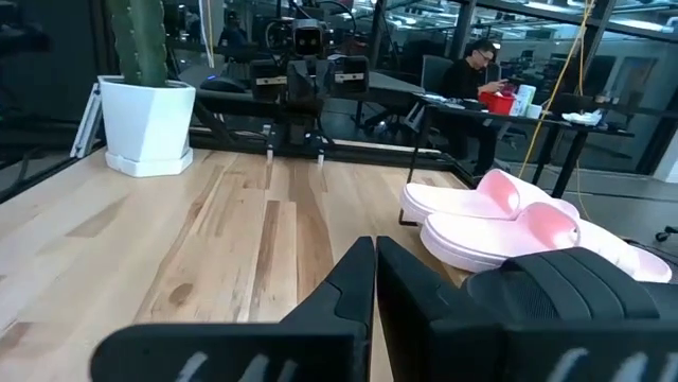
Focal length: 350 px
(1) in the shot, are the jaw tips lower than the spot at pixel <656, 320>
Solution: Nope.
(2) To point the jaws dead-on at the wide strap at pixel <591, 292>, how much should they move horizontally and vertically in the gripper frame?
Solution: Right: 7.1 in, down: 4.4 in.
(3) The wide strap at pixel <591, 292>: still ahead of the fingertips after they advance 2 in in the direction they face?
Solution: Yep.
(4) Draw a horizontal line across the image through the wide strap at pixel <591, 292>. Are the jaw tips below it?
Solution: Nope.
